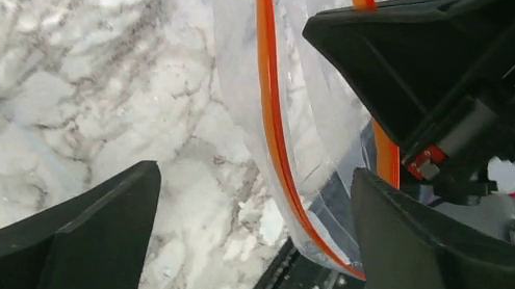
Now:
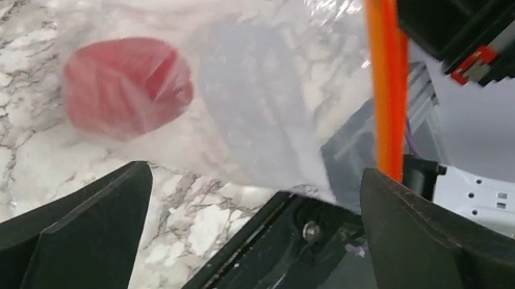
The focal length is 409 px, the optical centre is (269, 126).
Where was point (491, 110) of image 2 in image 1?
out of view
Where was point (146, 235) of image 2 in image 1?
[220, 233]
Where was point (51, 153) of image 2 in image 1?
[124, 161]
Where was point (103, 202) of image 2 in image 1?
on the gripper
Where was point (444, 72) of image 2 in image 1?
moved
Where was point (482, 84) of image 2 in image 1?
moved
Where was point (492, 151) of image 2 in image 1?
out of view
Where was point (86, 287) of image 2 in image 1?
on the gripper
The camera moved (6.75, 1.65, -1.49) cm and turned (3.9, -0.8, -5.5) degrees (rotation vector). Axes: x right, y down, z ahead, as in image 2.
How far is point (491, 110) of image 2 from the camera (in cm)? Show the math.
Same point in image 1: out of view, so can't triangulate
Estimated depth ≈ 70.5 cm
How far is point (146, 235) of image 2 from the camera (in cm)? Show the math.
Same point in image 1: (220, 233)
Lens distortion: small
Without the rotation = (220, 233) rotated by (-3.9, 0.8, 5.5) degrees = (213, 258)
Shift in x = 213 - 146 = 67 px
Pixels from centre = 213 - 269 = -56 px
Depth = (focal length · move right - pixels from centre · move ahead) / shift = (409 · 6.75 - (-56) · (-1.49)) / 67 = (2760.75 - 83.44) / 67 = 2677.31 / 67 = 40.0 cm
